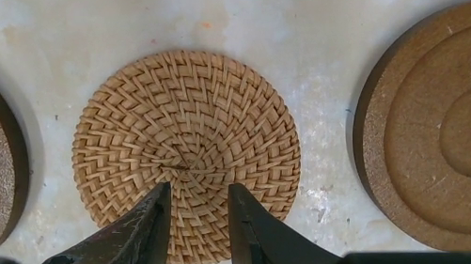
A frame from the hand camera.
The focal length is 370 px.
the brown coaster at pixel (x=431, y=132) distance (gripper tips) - 10.0 cm
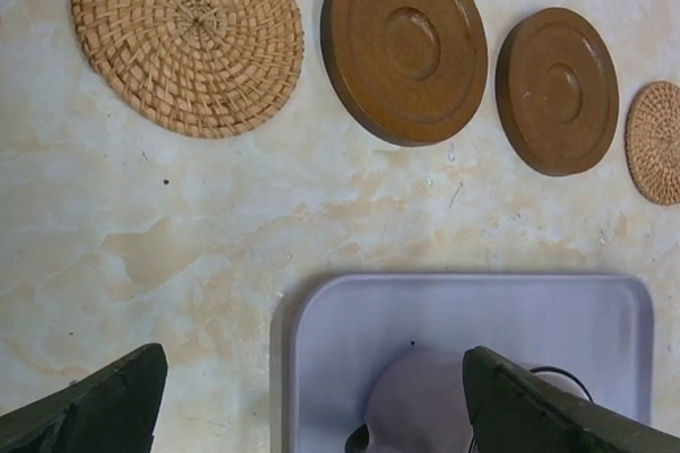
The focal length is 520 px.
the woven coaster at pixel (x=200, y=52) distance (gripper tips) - 16.4 cm
